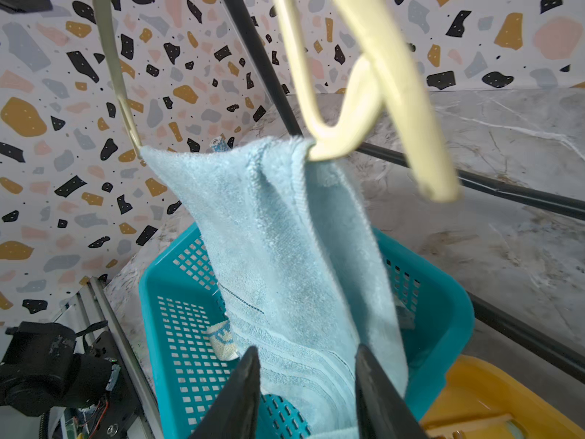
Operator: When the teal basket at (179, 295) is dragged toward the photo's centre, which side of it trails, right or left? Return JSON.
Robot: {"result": "left"}
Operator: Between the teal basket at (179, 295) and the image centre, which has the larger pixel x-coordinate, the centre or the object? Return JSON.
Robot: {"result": "the centre"}
